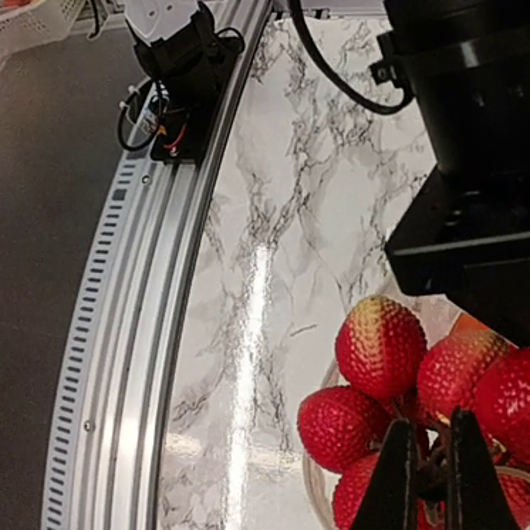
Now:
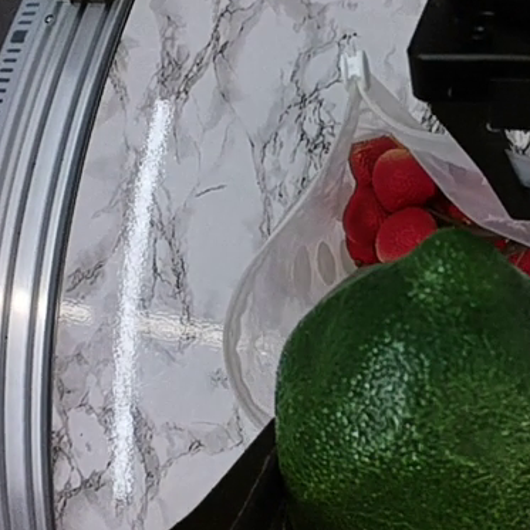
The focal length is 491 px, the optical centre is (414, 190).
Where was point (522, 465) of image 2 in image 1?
moved
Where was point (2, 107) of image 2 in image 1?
[108, 257]
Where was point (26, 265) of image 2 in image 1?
[134, 396]
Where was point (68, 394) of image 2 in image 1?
[173, 511]
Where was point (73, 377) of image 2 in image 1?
[177, 496]
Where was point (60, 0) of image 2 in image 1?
[154, 162]
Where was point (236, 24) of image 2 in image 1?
[315, 177]
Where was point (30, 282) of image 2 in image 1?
[139, 411]
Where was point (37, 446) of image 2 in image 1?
out of view
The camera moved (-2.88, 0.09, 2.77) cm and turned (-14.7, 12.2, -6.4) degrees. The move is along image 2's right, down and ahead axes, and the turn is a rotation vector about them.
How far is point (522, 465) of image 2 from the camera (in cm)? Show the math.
Same point in image 1: it moved, so can't triangulate
Depth by eye ≈ 6.3 cm
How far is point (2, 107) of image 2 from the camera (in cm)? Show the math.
Same point in image 1: (108, 257)
Lens distortion: too large to triangulate
Depth by eye ≈ 34.2 cm
